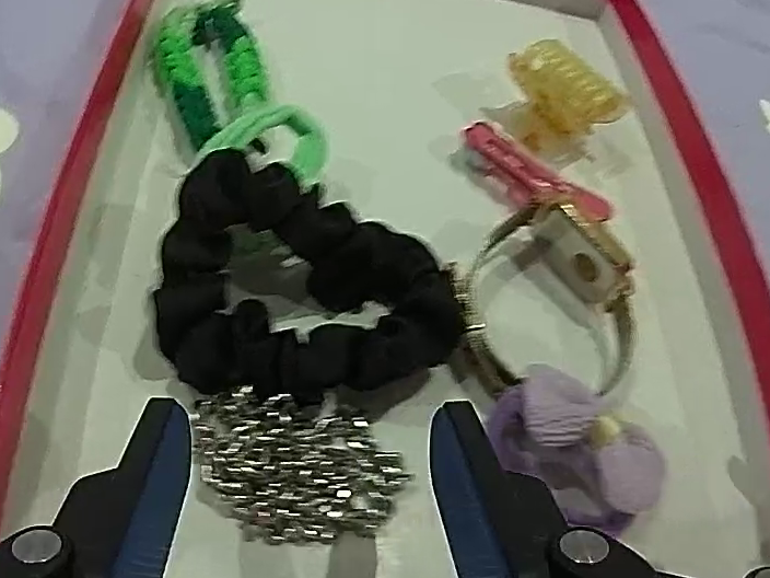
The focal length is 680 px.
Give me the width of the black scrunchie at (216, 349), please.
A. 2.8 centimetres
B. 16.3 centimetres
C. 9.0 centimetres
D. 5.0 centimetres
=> D.
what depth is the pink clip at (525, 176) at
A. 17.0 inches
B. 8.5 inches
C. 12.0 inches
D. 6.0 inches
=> B.
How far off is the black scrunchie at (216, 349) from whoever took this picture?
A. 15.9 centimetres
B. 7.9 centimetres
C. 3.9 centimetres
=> A.
